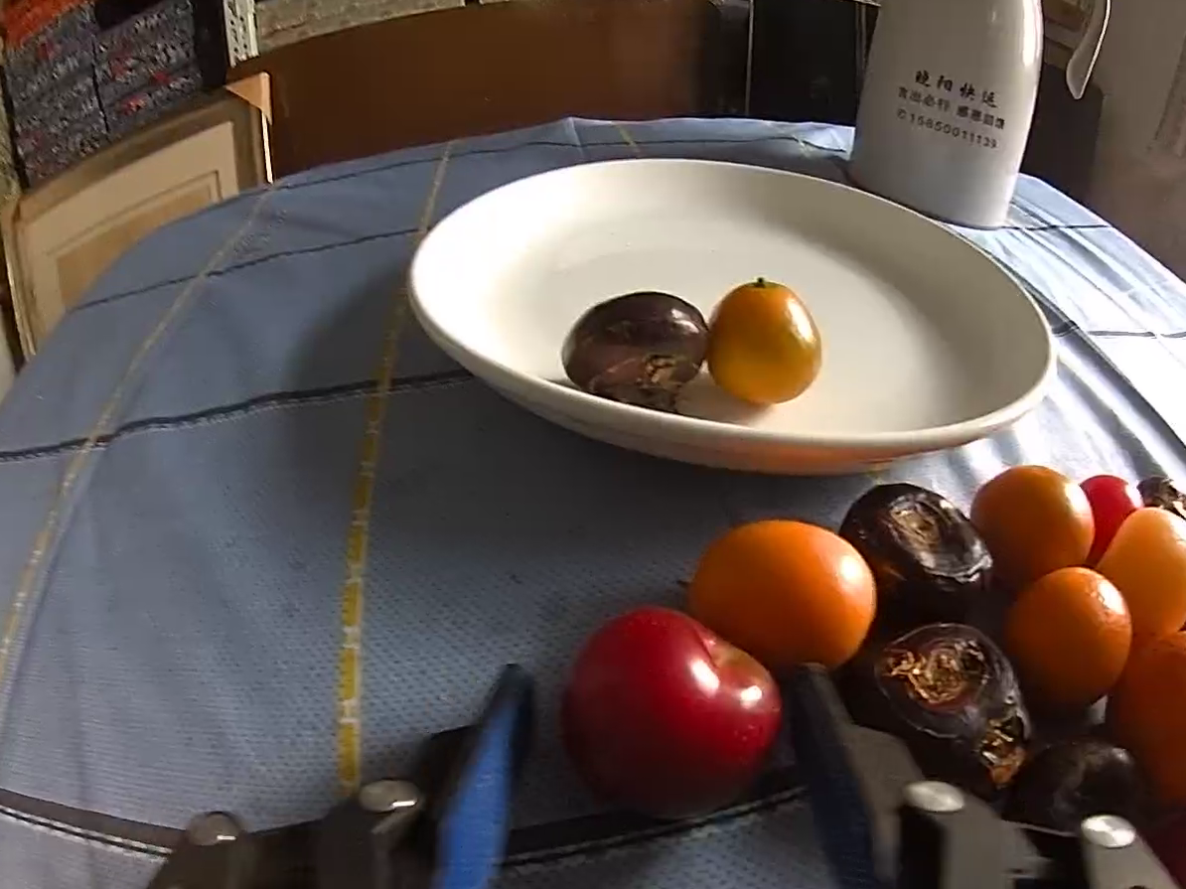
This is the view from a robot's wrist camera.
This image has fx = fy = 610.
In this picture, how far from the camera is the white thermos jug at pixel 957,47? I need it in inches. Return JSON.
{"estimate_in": 11.4}
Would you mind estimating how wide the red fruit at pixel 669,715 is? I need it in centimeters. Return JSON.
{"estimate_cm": 3.8}
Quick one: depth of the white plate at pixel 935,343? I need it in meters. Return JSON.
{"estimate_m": 0.236}
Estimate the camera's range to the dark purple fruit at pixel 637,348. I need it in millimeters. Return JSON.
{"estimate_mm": 158}
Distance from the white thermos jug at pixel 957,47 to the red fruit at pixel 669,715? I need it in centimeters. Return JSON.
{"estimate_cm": 46.4}
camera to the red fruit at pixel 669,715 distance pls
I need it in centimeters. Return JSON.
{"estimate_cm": 9.7}
